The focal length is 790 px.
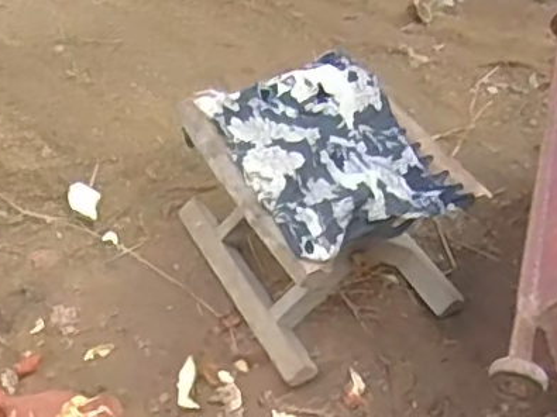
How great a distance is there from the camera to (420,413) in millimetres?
816

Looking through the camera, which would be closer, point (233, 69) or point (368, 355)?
point (368, 355)

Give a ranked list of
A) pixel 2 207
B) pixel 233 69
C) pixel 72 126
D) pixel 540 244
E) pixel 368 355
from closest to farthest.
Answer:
pixel 540 244 → pixel 368 355 → pixel 2 207 → pixel 72 126 → pixel 233 69

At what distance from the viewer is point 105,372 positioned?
2.759 ft

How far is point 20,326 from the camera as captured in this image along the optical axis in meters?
0.87

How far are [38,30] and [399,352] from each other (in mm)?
759

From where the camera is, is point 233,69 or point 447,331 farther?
point 233,69

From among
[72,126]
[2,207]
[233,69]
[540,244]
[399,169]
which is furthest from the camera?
[233,69]

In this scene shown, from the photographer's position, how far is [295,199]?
73.5 centimetres

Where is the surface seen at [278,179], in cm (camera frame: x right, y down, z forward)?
(0.0, -2.7, 74.6)

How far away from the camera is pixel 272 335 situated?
838 millimetres

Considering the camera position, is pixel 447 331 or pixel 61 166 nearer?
pixel 447 331

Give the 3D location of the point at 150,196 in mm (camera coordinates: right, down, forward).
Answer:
(-166, -15, 1010)

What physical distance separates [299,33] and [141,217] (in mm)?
462

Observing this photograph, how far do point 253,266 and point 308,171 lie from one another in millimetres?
190

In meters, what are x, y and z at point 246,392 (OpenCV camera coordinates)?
(-0.034, 0.193, 0.822)

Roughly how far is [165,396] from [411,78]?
0.67 meters

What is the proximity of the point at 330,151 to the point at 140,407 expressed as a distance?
33.0cm

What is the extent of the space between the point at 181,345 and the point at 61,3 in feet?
2.25

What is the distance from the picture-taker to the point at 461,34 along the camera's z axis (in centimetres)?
154.9

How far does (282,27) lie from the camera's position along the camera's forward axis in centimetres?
128.5

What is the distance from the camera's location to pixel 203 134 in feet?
2.67

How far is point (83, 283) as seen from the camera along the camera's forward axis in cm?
91.6
